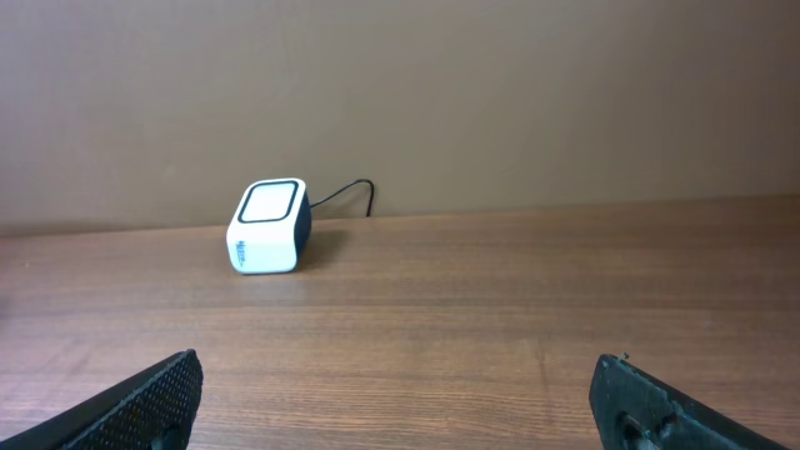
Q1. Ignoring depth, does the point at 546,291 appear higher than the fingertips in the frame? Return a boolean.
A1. true

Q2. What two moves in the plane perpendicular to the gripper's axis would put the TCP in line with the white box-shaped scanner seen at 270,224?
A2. 15.8cm to the left / 13.8cm down

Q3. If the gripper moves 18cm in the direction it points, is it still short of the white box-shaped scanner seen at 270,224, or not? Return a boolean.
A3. true

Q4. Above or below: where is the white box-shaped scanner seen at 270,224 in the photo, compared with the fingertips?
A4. above

